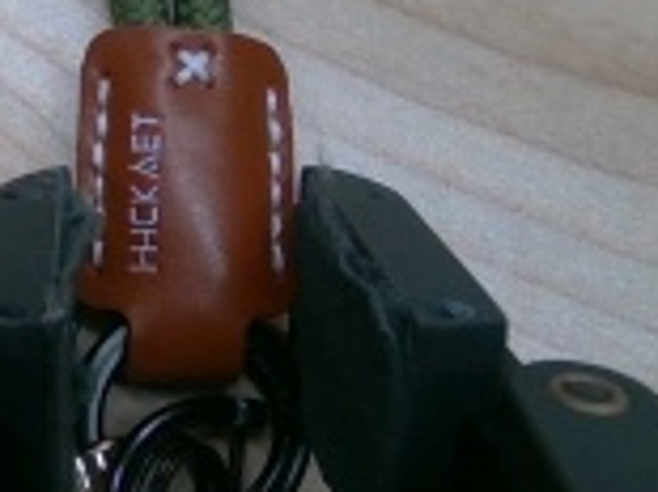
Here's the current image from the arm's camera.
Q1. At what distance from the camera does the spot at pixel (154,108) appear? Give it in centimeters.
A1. 8.8 cm

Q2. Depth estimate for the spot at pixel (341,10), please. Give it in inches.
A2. 4.7 in

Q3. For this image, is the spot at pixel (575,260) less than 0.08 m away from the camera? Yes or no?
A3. no

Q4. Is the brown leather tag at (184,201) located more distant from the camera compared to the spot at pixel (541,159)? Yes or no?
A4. no

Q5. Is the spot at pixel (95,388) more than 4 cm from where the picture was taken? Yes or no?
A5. yes

